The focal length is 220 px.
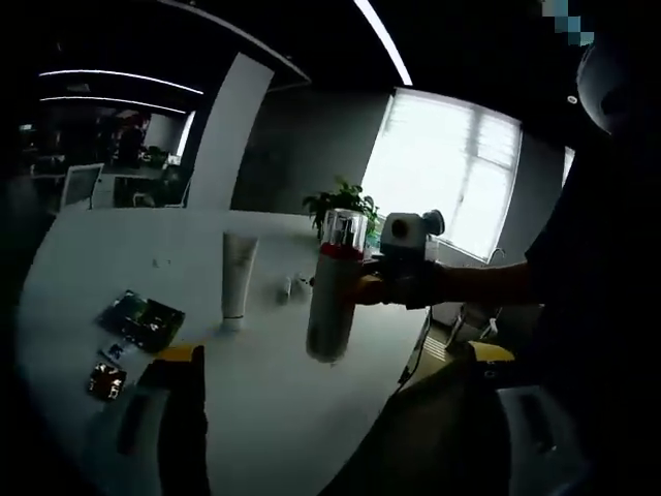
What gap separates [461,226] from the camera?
215.8cm

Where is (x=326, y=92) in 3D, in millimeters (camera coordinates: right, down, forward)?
(-122, -2399, 2740)

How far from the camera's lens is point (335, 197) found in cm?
113.4

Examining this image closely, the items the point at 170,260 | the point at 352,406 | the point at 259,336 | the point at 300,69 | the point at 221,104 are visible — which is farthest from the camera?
the point at 300,69

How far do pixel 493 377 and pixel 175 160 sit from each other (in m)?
6.269

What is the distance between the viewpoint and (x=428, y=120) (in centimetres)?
219.1

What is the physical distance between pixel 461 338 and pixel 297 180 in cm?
295.9

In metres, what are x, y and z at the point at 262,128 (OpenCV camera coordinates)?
(-1.303, -2.167, 3.375)

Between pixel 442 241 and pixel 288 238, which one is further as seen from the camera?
pixel 442 241

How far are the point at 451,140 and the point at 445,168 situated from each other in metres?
0.388

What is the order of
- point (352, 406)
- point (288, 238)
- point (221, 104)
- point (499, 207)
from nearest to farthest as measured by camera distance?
point (352, 406), point (288, 238), point (499, 207), point (221, 104)

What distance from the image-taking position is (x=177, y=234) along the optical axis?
63.6 cm

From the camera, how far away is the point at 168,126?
3.844m

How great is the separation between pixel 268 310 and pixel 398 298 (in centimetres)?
31.5

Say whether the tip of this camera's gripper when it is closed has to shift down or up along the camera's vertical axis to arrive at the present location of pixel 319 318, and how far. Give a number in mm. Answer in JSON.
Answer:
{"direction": "down", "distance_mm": 21}

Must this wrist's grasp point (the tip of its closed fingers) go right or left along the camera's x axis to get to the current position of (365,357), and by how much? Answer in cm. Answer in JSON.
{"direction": "right", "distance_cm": 6.4}

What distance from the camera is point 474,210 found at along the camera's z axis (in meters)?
2.054

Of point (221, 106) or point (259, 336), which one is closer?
point (259, 336)

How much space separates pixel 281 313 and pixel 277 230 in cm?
70.2

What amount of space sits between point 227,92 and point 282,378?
3164 mm

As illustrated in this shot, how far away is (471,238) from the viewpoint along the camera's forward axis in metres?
2.100

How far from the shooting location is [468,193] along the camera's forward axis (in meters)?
2.072

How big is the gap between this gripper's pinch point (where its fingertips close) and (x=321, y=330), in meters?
0.093

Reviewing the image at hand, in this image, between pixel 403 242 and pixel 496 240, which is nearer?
pixel 403 242

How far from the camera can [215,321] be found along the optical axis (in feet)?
1.156

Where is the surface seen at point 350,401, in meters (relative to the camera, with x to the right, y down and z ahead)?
(0.025, 0.241, 0.283)

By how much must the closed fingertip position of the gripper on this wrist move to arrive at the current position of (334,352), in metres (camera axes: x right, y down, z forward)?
(0.002, 0.060, 0.088)
